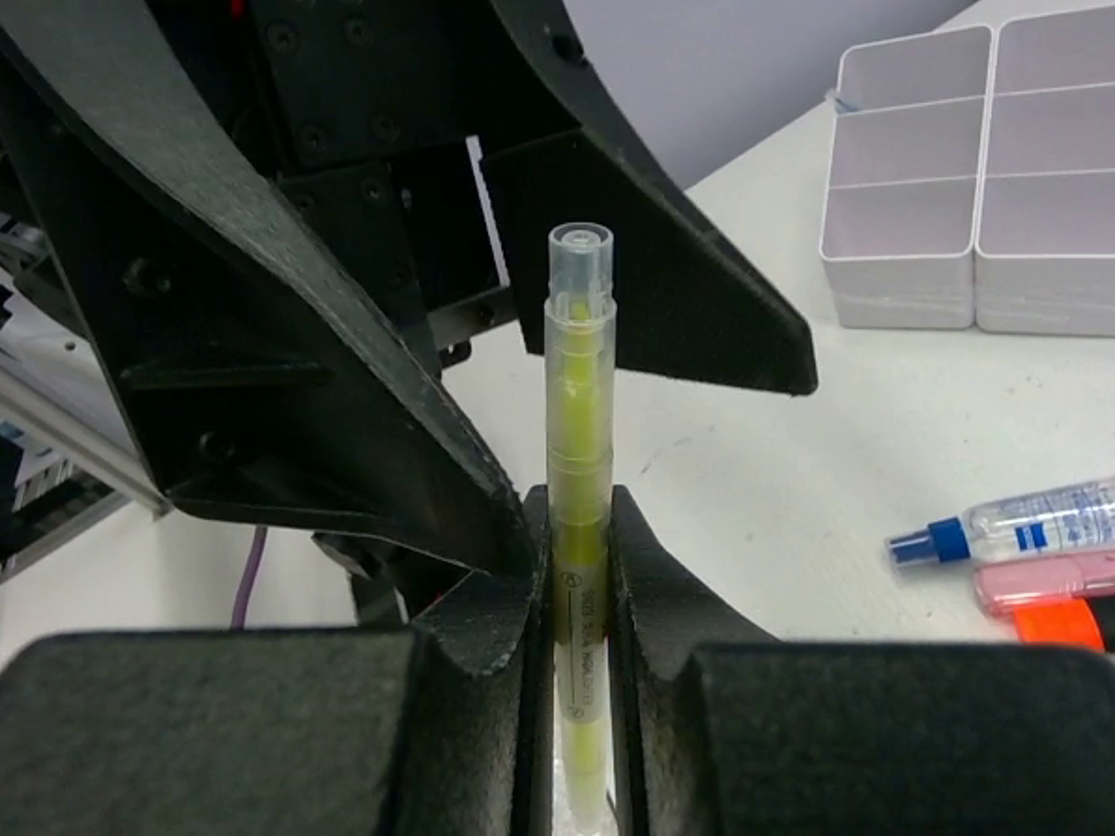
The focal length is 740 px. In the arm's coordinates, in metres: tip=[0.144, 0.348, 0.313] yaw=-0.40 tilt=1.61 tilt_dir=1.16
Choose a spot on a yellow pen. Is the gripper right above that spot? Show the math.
Yellow pen: pixel (582, 313)
Spot straight below the gripper: (830, 816)
Error right in the image ≈ 0.024 m, ignoring height (the point only appears left of the landing spot because of the viewpoint)
Error up in the image ≈ -0.016 m, ignoring height (the point only appears above the landing spot because of the viewpoint)
Image right, in the arm's axes = (cos(yaw), sin(yaw)) = (cos(-0.40), sin(-0.40)) = (0.921, -0.389)
Image up, in the arm's axes = (-sin(yaw), cos(yaw)) = (0.389, 0.921)
Move = error right * image right + error up * image up = 0.024 * (0.921, -0.389) + (-0.016) * (0.389, 0.921) = (0.016, -0.024) m
Target = tip + move = (0.144, 0.348) + (0.016, -0.024) = (0.160, 0.324) m
Length of the move = sqrt(0.016^2 + (-0.024)^2) = 0.029 m
Lined up (within 0.02 m)? 0.029 >= 0.02, so no
